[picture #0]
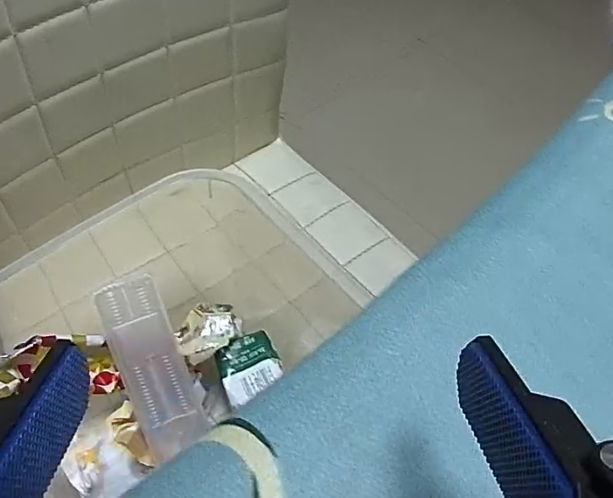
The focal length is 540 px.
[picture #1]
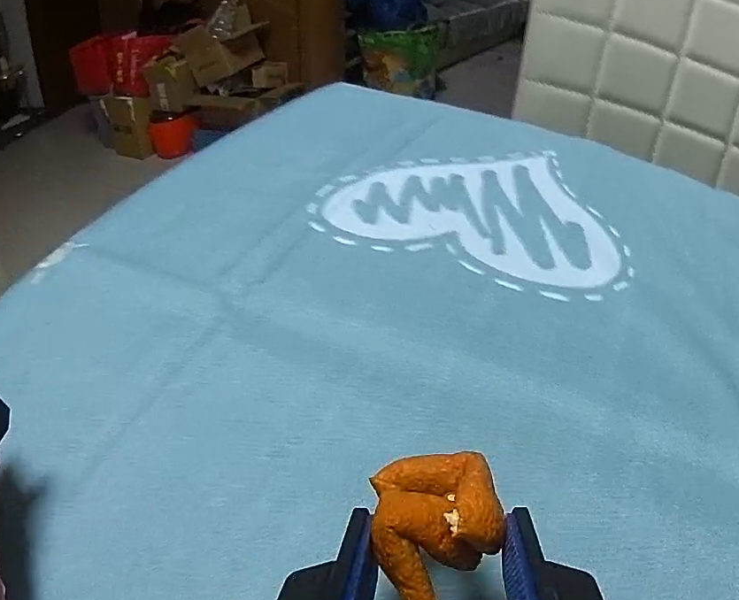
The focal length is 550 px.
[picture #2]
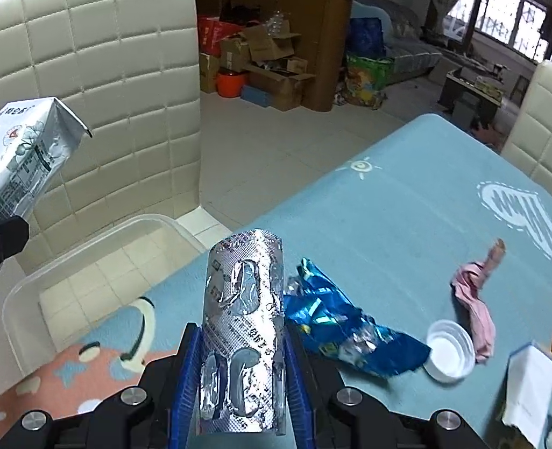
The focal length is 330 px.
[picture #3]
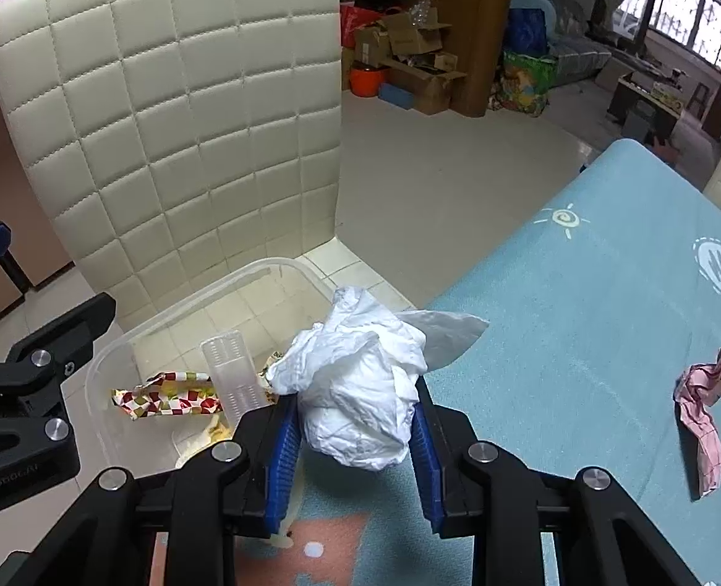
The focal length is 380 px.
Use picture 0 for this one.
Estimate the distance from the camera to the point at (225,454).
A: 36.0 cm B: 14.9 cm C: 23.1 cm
B
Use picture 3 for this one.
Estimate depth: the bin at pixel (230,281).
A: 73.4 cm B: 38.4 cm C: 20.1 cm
B
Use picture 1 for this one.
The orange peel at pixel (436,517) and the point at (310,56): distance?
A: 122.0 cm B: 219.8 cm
B
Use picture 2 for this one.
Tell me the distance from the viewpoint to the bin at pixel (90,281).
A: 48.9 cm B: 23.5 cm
A
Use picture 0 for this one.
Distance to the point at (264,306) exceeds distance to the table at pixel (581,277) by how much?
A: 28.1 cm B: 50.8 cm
A
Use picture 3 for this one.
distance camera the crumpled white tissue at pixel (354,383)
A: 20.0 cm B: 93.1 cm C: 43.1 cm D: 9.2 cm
D
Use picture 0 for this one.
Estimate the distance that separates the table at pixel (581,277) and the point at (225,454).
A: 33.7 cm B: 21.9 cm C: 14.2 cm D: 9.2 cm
C
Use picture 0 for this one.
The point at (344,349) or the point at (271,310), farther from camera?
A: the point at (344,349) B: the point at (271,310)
B
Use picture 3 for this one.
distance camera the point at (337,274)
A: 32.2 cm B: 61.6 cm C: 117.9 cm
B
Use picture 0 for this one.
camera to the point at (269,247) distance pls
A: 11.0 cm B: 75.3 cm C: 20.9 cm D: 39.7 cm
D
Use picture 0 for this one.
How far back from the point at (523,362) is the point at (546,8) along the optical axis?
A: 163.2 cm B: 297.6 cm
A
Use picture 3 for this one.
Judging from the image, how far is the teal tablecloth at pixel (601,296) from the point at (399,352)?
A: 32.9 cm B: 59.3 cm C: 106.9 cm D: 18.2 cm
D
